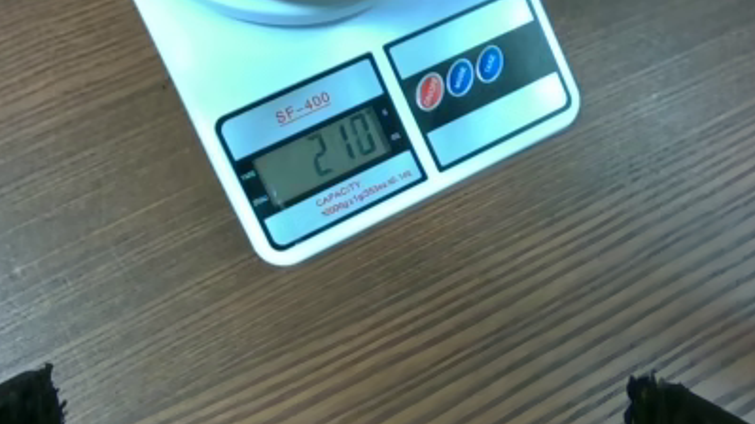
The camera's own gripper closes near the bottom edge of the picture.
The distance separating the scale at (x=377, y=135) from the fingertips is 159 mm.
